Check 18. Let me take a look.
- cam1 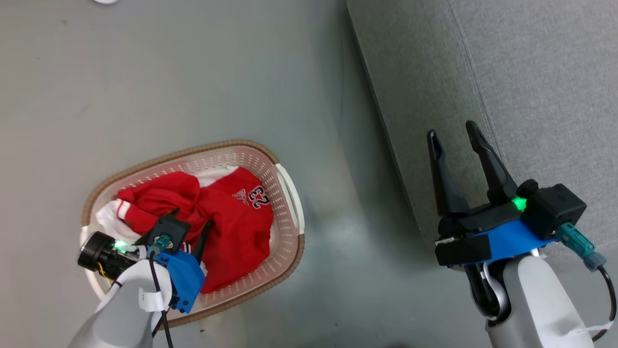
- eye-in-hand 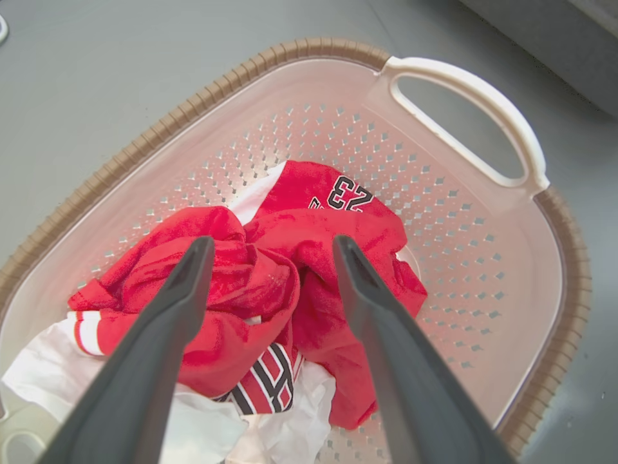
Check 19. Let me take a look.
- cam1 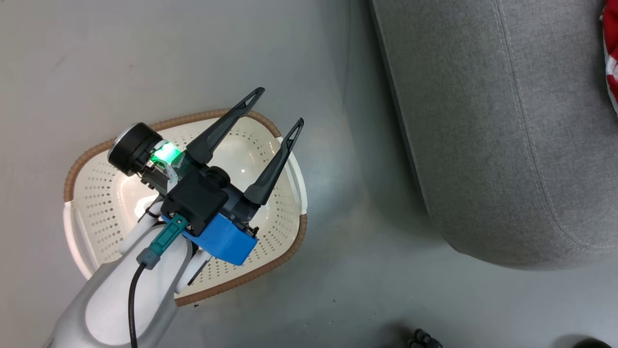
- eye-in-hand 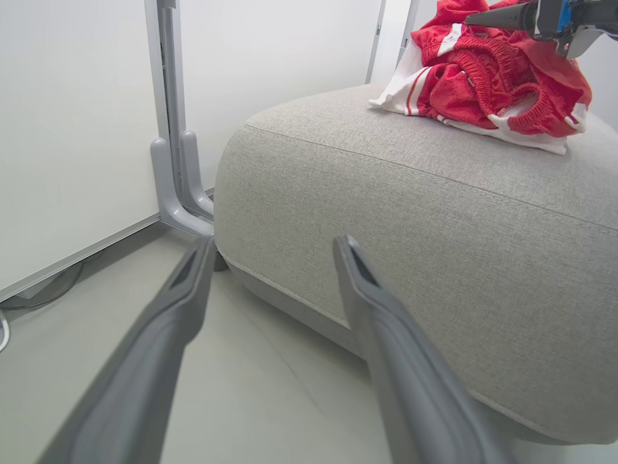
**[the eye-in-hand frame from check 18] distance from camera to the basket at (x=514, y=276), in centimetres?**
Around 19.9 cm.

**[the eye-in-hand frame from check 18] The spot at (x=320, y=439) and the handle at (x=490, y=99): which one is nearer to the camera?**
The handle at (x=490, y=99).

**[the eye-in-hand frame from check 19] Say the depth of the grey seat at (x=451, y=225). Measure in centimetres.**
Around 31.1 cm.

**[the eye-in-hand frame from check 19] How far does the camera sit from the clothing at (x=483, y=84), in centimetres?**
Around 34.3 cm.

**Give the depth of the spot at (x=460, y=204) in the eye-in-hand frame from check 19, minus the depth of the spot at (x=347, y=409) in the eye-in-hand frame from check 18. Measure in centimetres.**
8.1 cm.

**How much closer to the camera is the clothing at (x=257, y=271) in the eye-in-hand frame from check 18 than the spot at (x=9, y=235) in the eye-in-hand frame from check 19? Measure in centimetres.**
25.8 cm.

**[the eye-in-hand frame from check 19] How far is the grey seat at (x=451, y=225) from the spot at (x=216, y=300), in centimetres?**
Around 44.3 cm.

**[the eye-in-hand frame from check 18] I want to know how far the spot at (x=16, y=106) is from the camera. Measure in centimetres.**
Around 33.5 cm.

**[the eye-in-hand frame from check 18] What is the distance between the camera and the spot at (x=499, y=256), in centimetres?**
Around 21.0 cm.

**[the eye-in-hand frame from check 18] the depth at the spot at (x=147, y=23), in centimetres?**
Around 37.3 cm.

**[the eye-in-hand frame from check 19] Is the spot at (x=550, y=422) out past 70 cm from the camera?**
No.

